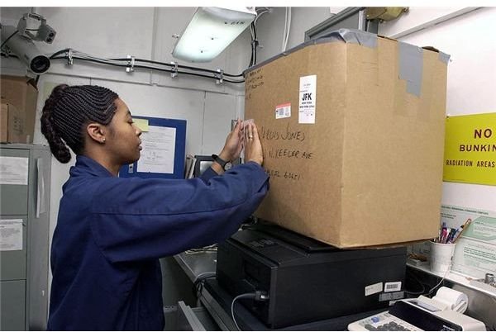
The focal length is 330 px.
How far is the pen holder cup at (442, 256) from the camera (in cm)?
110.4
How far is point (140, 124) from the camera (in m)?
2.54
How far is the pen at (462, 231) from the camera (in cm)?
112.6
